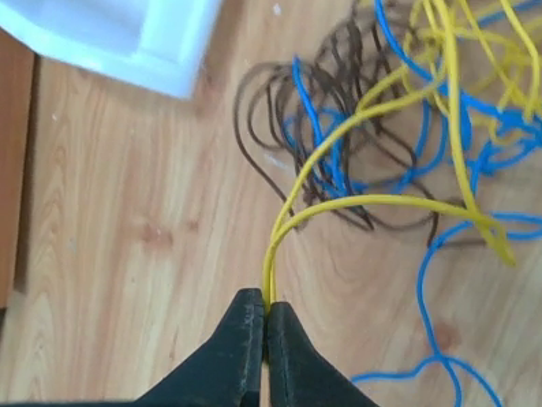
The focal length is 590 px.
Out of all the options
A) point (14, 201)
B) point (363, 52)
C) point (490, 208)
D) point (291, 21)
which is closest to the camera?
point (490, 208)

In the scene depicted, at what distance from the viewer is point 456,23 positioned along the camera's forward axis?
0.224m

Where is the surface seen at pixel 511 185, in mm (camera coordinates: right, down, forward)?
(88, -7, 215)

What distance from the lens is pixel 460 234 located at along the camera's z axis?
22.7cm

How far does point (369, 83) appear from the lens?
245mm

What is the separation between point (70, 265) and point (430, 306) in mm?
245

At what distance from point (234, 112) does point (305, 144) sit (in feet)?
0.150

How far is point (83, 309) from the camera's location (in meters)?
0.377

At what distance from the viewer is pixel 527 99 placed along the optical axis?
0.210 meters

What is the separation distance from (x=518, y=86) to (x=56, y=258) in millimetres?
305

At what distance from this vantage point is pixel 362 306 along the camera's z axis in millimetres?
255

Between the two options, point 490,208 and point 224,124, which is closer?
point 490,208

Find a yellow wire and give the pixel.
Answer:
(363,195)

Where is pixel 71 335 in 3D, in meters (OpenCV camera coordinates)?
(-0.133, 0.088, 0.388)

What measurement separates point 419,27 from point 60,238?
10.54 inches

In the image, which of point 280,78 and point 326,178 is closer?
point 326,178

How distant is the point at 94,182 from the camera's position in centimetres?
36.3

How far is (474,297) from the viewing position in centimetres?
22.5
